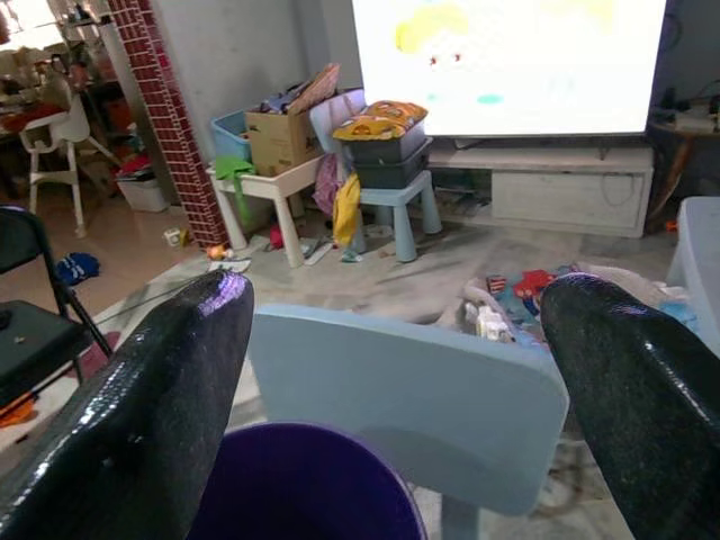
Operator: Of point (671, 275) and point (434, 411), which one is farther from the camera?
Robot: point (671, 275)
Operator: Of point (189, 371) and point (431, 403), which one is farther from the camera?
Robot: point (431, 403)
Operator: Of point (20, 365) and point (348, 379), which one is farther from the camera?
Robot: point (20, 365)
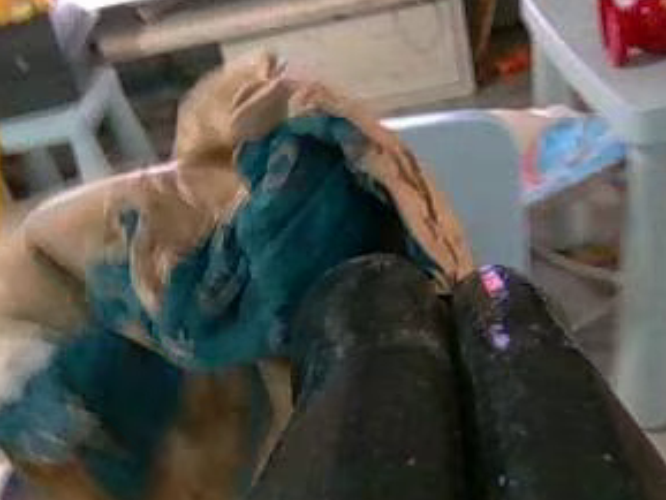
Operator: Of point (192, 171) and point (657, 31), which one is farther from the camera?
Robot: point (657, 31)
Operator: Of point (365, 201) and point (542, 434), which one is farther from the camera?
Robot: point (365, 201)
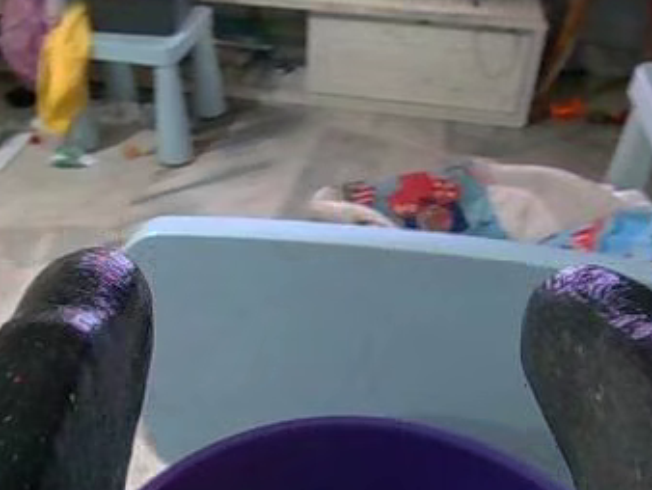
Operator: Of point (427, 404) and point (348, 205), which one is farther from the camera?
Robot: point (348, 205)
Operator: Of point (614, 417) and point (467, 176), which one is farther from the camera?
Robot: point (467, 176)
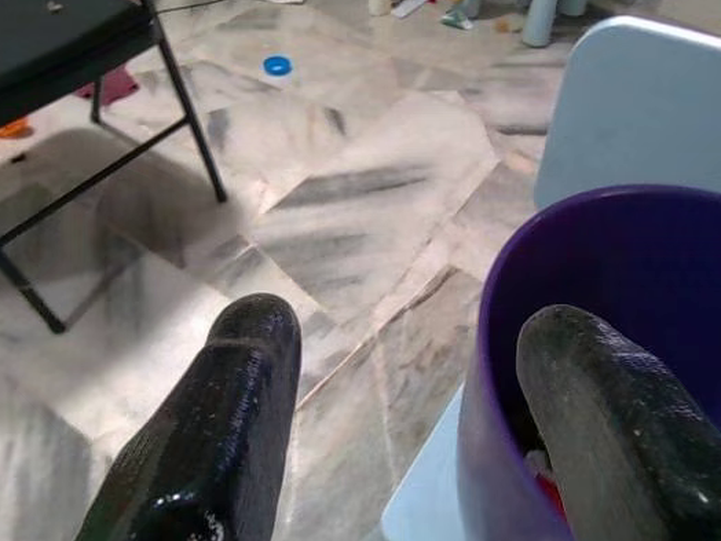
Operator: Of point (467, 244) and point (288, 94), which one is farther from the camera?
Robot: point (288, 94)
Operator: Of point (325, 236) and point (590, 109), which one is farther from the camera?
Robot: point (325, 236)
